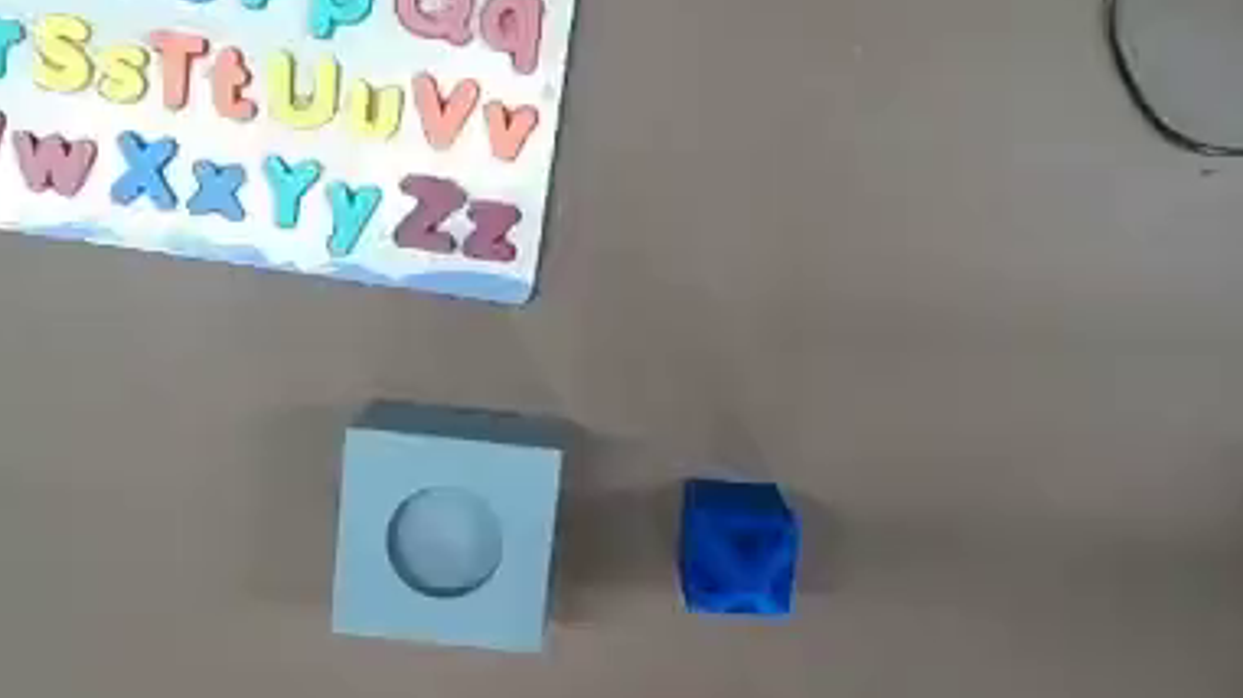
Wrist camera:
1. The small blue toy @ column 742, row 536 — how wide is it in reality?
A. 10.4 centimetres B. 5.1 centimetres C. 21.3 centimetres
B
